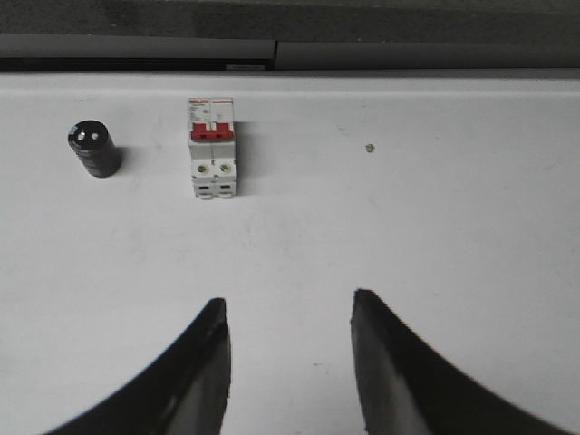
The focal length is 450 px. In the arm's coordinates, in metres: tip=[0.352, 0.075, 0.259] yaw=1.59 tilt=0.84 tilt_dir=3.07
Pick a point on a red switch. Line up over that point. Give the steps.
Red switch: pixel (210, 148)
Where the gripper would land: (267, 400)
Offset right in the image ≈ -0.047 m
Offset up in the image ≈ 0.174 m
Image right, in the arm's axes = (cos(yaw), sin(yaw)) = (cos(1.59), sin(1.59)) = (-0.019, 1.000)
Image up, in the arm's axes = (-sin(yaw), cos(yaw)) = (-1.000, -0.019)
Move = offset right × image right + offset up × image up = -0.047 × (-0.019, 1.000) + 0.174 × (-1.000, -0.019) = (-0.173, -0.050) m
New position = tip + move = (0.352, 0.075) + (-0.173, -0.050) = (0.179, 0.025) m
Length of the move = √((-0.173)² + (-0.050)²) = 0.180 m
Lined up to begin with (within 0.02 m)? 0.180 ≥ 0.02, so no
